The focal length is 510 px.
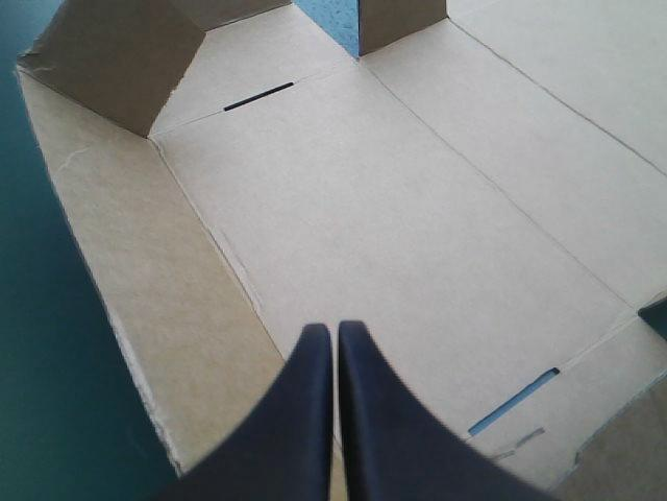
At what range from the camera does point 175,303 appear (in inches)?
9.44

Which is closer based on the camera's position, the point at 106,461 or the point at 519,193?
the point at 106,461

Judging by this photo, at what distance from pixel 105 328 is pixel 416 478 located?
0.871ft

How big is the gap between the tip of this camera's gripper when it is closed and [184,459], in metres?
0.083

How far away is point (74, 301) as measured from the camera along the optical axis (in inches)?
11.76

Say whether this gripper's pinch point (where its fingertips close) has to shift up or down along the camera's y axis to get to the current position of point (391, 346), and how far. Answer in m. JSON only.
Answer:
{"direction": "down", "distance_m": 0.034}

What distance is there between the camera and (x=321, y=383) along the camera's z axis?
0.291ft

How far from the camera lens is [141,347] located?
19.6cm

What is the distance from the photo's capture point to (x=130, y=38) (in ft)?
1.098

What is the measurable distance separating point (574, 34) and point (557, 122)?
0.122 m

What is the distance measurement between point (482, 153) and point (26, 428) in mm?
318

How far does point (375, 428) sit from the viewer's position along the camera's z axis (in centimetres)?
7.4

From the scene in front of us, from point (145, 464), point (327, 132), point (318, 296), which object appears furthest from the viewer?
point (327, 132)

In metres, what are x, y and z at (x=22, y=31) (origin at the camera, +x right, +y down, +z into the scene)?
(-0.275, -0.173, 0.467)

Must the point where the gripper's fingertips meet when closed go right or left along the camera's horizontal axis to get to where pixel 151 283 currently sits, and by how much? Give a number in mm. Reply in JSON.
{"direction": "left", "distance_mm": 84}

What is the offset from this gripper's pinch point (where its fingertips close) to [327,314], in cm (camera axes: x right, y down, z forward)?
(-0.3, 1.9, 17.1)

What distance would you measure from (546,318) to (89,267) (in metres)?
0.234

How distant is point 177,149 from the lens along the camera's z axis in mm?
374

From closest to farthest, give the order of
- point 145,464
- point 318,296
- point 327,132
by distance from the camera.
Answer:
point 145,464, point 318,296, point 327,132

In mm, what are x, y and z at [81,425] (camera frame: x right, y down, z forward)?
(-122, 99, 256)

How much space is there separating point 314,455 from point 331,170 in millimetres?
299

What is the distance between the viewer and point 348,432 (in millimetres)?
89

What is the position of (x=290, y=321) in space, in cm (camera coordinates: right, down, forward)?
(-2.2, 5.4, 28.8)

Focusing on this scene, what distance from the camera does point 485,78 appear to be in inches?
16.53

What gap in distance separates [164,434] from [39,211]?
22.9 cm

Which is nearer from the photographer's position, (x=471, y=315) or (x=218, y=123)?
(x=471, y=315)

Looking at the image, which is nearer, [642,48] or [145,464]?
[145,464]
